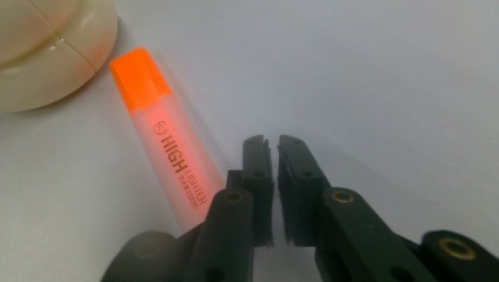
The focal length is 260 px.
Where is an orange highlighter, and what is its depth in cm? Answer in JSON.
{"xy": [165, 138], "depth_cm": 11.9}
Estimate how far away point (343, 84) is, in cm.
13.8
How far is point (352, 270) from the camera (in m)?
0.052
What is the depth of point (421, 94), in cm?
13.2
